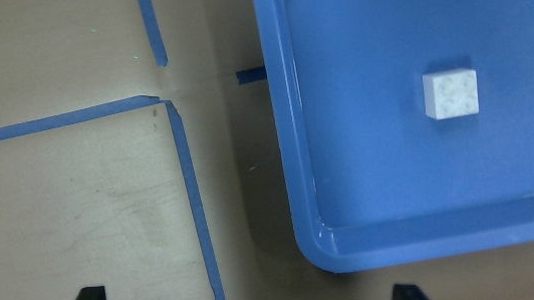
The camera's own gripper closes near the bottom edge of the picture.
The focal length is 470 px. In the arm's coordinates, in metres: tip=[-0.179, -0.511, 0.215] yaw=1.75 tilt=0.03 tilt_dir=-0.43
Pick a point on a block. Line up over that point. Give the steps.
Block: at (450, 90)
Where the gripper would land: (236, 156)
Offset right in the image ≈ 0.160 m
Offset up in the image ≈ 0.052 m
Image right, in the arm's axes = (cos(yaw), sin(yaw)) = (cos(1.75), sin(1.75)) = (-0.178, 0.984)
Image up, in the arm's axes = (-sin(yaw), cos(yaw)) = (-0.984, -0.178)
Move = offset right × image right + offset up × image up = 0.160 × (-0.178, 0.984) + 0.052 × (-0.984, -0.178) = (-0.080, 0.148) m
Goal = tip + move = (-0.179, -0.511) + (-0.080, 0.148) = (-0.259, -0.363) m
Length of the move = √((-0.080)² + 0.148²) = 0.168 m
Lined up before moving (within 0.02 m)? 0.168 ≥ 0.02, so no
